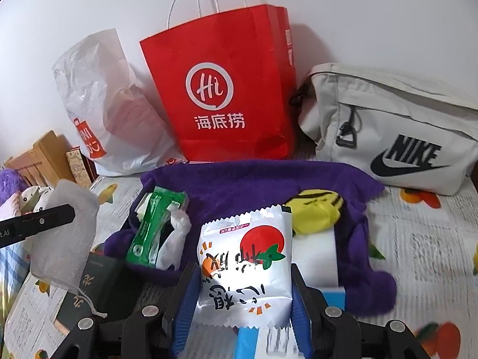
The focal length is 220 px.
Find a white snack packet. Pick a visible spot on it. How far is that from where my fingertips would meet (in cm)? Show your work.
Where the fingertips would meet: at (243, 273), depth: about 12.9 cm
White snack packet: at (246, 266), depth: about 10.6 cm
Forward = object depth - fingertip depth = 10.6 - 12.9 = -2.3 cm
Right of the fingertips: about 0.1 cm
Down from the fingertips: about -1.0 cm
Total distance = sqrt(forward^2 + right^2 + down^2) = sqrt((-2.3)^2 + 0.1^2 + (-1.0)^2) = 2.5 cm
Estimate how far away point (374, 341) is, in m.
0.060
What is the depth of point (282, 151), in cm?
36.6
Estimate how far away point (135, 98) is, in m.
0.374
